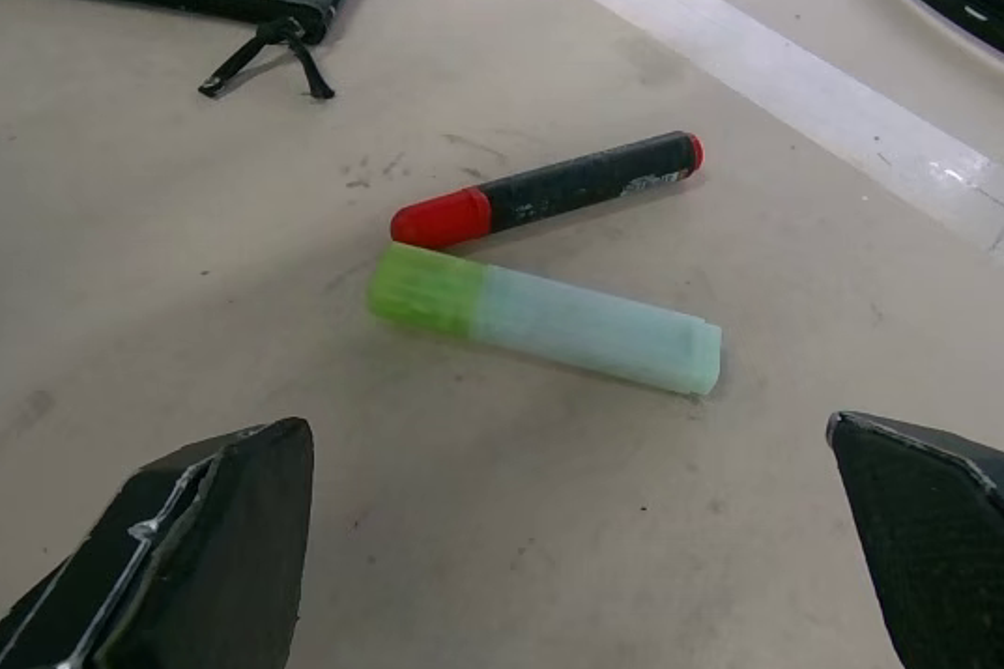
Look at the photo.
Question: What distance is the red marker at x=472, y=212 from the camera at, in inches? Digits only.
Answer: 9

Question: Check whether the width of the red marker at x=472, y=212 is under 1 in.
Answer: Yes

